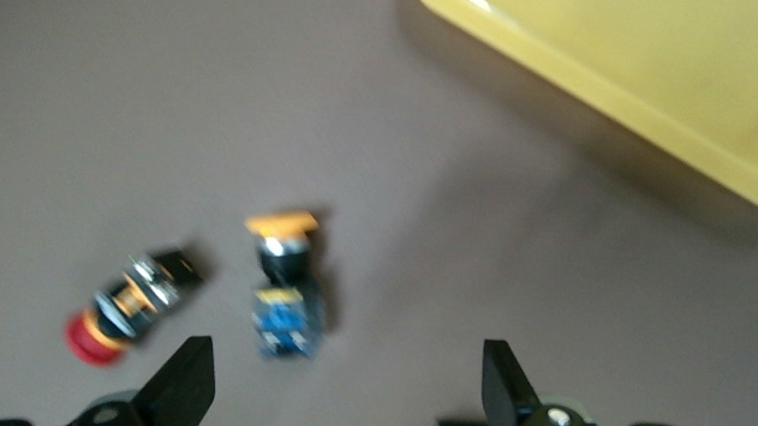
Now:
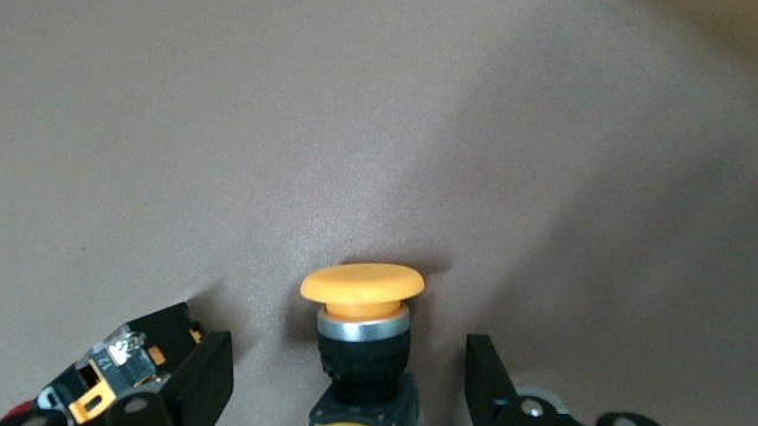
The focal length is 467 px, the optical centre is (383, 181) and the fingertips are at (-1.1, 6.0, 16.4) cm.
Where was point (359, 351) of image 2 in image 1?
[282, 259]
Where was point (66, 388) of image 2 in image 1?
[108, 290]
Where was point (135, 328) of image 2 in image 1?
[150, 254]
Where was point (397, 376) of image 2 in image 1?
[304, 273]
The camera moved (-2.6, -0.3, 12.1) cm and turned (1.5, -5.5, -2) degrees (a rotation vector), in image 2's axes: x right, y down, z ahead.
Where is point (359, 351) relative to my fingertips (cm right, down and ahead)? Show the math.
Same point in image 1: (282, 259)
Lens distortion: small
Without the rotation = (282, 259) rotated by (-1.5, 5.5, 2) degrees = (325, 267)
Disparity in y = 267 - 351 = -84 px
Pixels from centre = 267 - 181 = 86 px
Depth = (focal length * move down - pixels from centre * move ahead) / disparity = (467 * (-0.3) - 86 * 12.1) / (-84) = (-140.1 - 1040.6) / (-84) = -1180.7 / (-84) = 14.1 cm
Right of the camera = (x - centre x) * depth / focal length = (359 - 383) * 14.1 / 467 = -0.7 cm
Down from the camera = (y - centre y) * depth / focal length = (351 - 181) * 14.1 / 467 = 5.1 cm
From the fingertips = (right, down, depth) - fingertips = (-0.7, 5.1, 14.1) - (-1.1, 6.0, 16.4) = (0.4, -0.9, -2.3) cm
If I closed now, would that point be between the fingertips? maybe
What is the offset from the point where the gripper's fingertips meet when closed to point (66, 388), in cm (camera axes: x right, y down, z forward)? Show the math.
Same point in image 1: (108, 290)
Lens distortion: small
Without the rotation = (108, 290) rotated by (-1.5, 5.5, 2) degrees = (160, 289)
Disparity in y = 289 - 388 = -99 px
Pixels from centre = 289 - 181 = 108 px
Depth = (focal length * move down - pixels from centre * move ahead) / disparity = (467 * (-0.3) - 108 * 12.1) / (-99) = (-140.1 - 1306.8) / (-99) = -1446.9 / (-99) = 14.6 cm
Right of the camera ≈ -10.1 cm
Down from the camera ≈ 6.6 cm
From the fingertips = (right, down, depth) - fingertips = (-10.1, 6.6, 14.6) - (-1.1, 6.0, 16.4) = (-9.0, 0.6, -1.8) cm
If I closed now, would that point be between the fingertips? no
